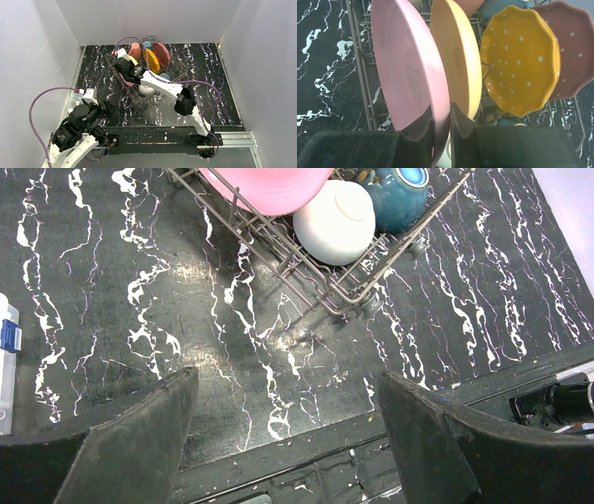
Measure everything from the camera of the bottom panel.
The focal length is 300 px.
Prompt: How big is the gap between the gripper tips and the white bowl at (336, 220) in cm? Number only.
Response: 28.3

